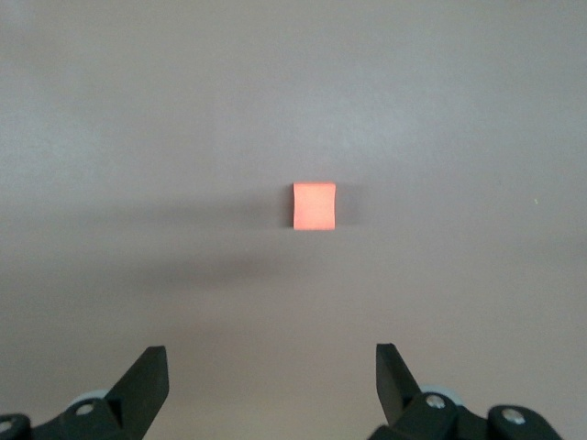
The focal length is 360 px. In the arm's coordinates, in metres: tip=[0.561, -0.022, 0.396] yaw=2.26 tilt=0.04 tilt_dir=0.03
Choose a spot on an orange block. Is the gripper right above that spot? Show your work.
Orange block: pixel (313, 196)
Spot straight below the gripper: (292, 225)
Gap right in the picture ≈ 0.031 m
Gap up in the picture ≈ 0.041 m
Picture right, in the arm's axes = (cos(yaw), sin(yaw)) = (cos(2.26), sin(2.26)) = (-0.636, 0.772)
Picture up, in the arm's axes = (-sin(yaw), cos(yaw)) = (-0.772, -0.636)
Move = gap right × picture right + gap up × picture up = 0.031 × (-0.636, 0.772) + 0.041 × (-0.772, -0.636) = (-0.051, -0.002) m
Target = tip + move = (0.561, -0.022) + (-0.051, -0.002) = (0.510, -0.024) m
Length of the move = √((-0.051)² + (-0.002)²) = 0.051 m
Lined up (within 0.02 m)? 0.051 ≥ 0.02, so no
